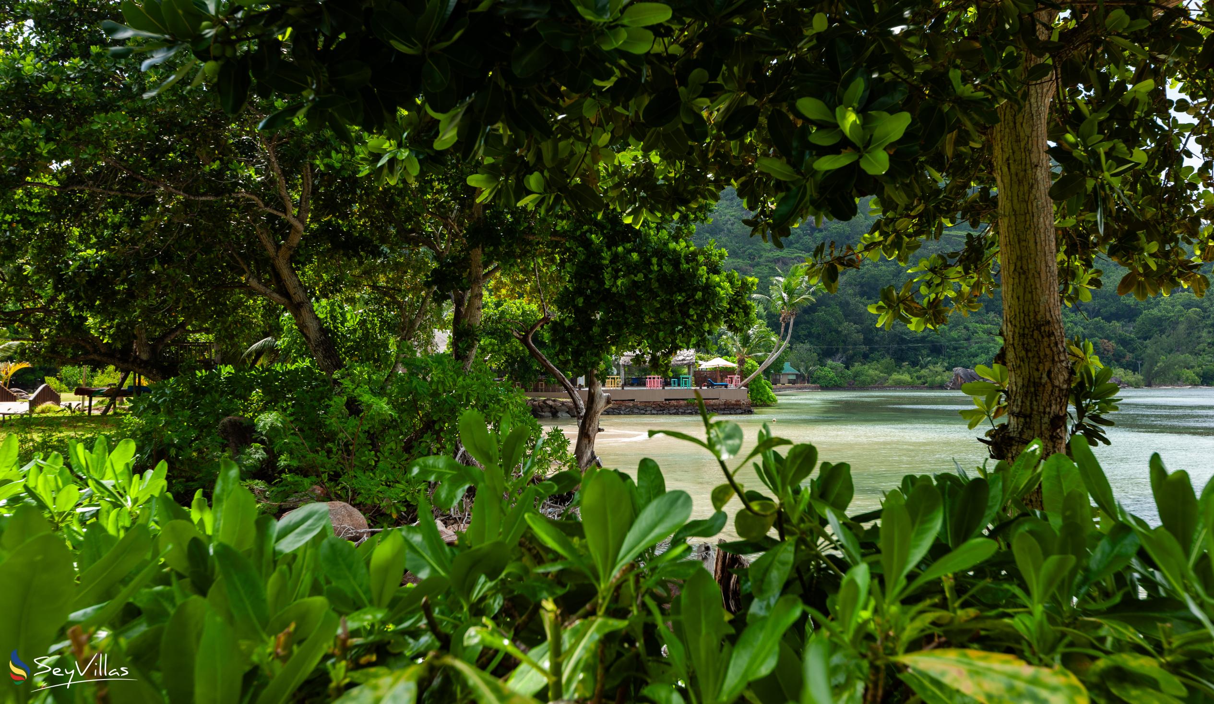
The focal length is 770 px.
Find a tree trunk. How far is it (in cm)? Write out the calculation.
Position in the image: (1029, 277)
Edges: (1047, 18), (1047, 452)
Size in the image = 452 - 18 = 434 px
Physical size ≈ 270.0 cm
Distance = focal length × physical size / size in the image = 770 × 270.0 / 434 = 479.0 cm
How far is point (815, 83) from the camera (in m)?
3.405
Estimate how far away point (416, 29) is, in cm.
303.9
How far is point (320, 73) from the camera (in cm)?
320.4
